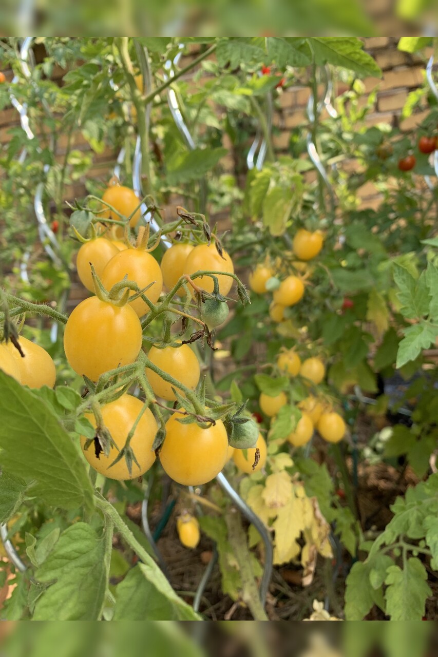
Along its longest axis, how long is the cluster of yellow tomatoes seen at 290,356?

Roughly 0.214 m.

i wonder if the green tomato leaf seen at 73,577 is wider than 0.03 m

yes

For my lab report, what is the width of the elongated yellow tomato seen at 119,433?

0.033 m

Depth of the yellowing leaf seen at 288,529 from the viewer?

0.484 m or so.

